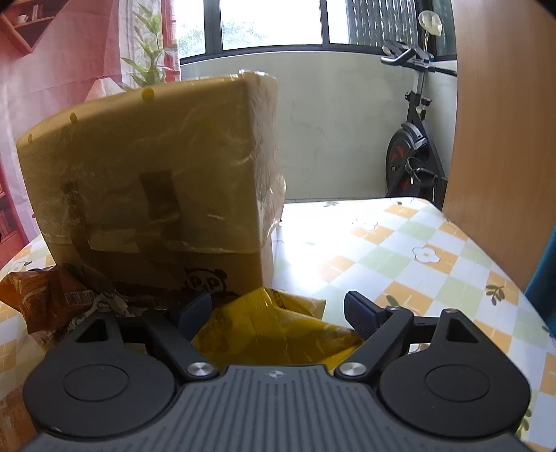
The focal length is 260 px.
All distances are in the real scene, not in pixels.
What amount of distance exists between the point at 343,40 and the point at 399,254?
5.542ft

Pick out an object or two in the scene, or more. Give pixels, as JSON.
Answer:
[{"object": "exercise bike", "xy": [413, 153]}, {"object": "yellow snack bag", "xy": [274, 330]}, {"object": "brown snack bag", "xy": [45, 298]}, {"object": "wooden panel", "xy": [504, 139]}]

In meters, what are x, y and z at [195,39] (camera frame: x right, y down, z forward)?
(-0.556, -1.326, 1.379)

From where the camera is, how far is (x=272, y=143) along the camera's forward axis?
0.227 m

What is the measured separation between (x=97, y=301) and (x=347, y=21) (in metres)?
1.952

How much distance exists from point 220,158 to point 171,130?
0.040 meters

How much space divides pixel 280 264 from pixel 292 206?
0.598ft

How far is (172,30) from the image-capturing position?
3.441ft

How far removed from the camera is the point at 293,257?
1.108ft

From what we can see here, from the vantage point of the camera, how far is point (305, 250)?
0.350 meters

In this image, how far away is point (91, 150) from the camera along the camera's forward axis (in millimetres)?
169

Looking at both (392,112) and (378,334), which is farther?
(392,112)

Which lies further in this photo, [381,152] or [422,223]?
[381,152]

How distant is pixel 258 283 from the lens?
0.720 feet

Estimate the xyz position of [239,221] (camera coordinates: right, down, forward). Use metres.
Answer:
(-0.026, -0.007, 0.189)

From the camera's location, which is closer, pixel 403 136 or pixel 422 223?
pixel 422 223

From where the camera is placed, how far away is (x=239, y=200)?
0.592ft

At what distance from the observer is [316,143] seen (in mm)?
1572
